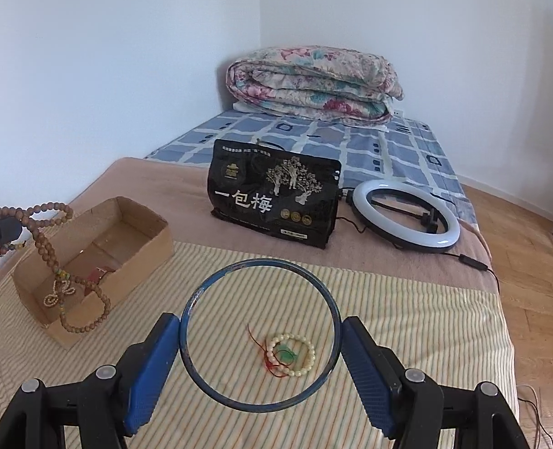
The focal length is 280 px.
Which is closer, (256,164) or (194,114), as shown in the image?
(256,164)

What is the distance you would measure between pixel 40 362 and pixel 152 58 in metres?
0.873

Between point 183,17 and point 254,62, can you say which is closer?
point 183,17

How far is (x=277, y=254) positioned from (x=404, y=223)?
0.943ft

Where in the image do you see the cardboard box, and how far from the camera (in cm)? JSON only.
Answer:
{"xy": [146, 246], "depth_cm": 37.6}

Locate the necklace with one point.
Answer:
(50, 255)

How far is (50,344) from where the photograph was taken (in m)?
0.282

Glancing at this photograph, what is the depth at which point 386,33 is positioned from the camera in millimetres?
1174

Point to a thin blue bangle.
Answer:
[210, 392]

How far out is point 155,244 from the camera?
1.300 ft

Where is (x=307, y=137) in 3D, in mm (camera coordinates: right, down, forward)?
(112, -310, 958)

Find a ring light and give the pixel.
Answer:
[405,216]

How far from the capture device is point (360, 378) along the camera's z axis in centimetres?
8.6

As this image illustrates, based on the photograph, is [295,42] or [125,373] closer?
[125,373]

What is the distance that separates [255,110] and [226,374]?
1126 mm

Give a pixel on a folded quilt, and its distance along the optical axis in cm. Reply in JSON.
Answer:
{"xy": [314, 82], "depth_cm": 105.5}

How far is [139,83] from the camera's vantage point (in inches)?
28.03

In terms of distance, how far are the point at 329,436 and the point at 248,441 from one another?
0.291ft

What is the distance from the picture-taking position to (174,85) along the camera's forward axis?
87.1cm

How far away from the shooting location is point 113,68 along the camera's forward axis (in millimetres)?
592

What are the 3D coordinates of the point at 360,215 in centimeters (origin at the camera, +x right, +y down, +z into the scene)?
(16.5, -1.9, 53.2)

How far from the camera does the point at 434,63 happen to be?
3.840 ft

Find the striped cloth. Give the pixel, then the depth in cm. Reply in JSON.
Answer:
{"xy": [414, 305], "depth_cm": 37.8}
